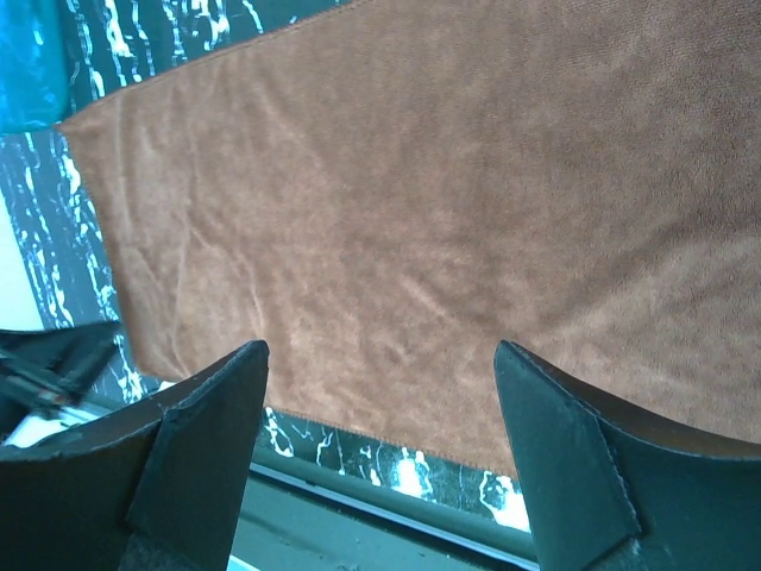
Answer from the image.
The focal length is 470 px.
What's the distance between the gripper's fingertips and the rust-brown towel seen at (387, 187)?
Around 16.3 centimeters
